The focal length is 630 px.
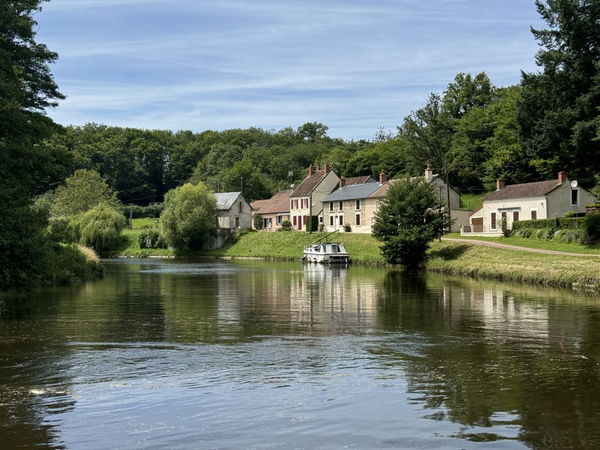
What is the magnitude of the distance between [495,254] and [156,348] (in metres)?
33.8

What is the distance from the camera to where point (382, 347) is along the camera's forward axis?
17.4 m

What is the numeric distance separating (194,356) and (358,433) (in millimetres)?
7116

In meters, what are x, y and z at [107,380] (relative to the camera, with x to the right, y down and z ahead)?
(-4.14, 3.35, 13.66)

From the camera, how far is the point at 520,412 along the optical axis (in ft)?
36.9

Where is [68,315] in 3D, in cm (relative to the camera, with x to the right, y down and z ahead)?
(-868, 339, 2377)

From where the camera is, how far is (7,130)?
27.4 m

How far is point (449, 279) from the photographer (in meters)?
41.8

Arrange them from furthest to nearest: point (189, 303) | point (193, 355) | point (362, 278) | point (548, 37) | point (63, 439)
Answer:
point (548, 37)
point (362, 278)
point (189, 303)
point (193, 355)
point (63, 439)

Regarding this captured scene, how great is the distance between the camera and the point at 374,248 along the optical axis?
210 ft

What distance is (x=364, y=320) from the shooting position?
75.7ft

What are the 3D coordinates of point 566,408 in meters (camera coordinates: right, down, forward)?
(4.80, 3.30, 11.41)

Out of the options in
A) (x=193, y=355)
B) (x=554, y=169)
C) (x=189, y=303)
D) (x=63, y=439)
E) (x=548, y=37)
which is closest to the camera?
(x=63, y=439)

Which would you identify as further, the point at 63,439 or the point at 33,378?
the point at 33,378

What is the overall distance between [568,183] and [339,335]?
48.1 meters

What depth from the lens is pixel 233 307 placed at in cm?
2711

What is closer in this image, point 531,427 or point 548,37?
point 531,427

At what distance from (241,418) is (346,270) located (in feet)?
137

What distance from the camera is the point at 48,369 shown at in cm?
1466

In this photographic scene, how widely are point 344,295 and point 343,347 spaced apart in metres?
15.2

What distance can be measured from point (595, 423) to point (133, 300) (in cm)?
2302

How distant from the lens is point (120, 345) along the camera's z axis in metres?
17.8
